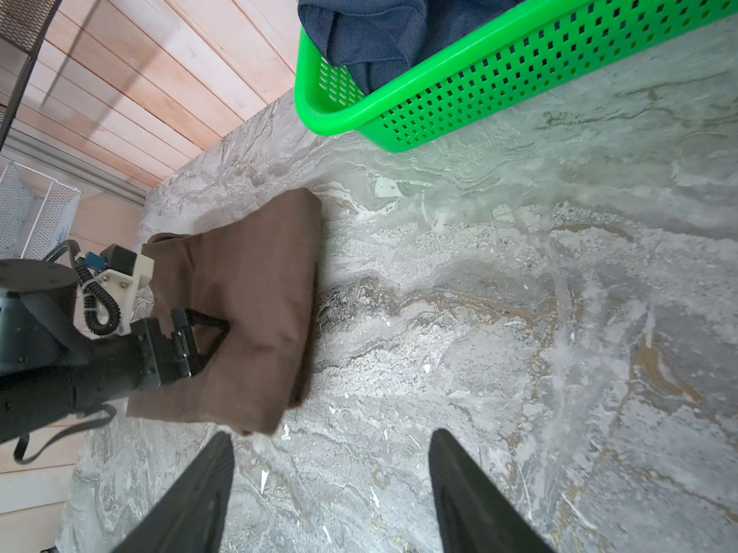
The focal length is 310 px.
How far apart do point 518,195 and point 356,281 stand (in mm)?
146

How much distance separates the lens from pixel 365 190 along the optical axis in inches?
12.64

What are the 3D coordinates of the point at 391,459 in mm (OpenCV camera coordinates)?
(15, 128, 238)

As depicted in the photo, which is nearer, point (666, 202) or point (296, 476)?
point (666, 202)

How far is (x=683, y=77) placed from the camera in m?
0.21

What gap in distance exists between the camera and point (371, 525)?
233mm

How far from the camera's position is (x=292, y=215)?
1.038ft

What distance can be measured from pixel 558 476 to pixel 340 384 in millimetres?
158

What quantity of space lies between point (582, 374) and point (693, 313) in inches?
2.25

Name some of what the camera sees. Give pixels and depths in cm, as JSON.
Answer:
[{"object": "green basket", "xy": [433, 109], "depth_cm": 24.0}, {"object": "folded trousers", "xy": [251, 296], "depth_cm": 32.4}]

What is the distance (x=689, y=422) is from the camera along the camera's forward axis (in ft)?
0.57

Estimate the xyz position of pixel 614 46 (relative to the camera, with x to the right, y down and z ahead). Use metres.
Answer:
(0.147, -0.131, 0.209)

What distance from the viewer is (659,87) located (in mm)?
215

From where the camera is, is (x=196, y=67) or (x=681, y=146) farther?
(x=196, y=67)

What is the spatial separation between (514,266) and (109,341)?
13.66 inches

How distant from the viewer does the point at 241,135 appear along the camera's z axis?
0.50 m

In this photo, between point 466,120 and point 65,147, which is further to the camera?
point 65,147

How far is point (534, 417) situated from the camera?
203 millimetres
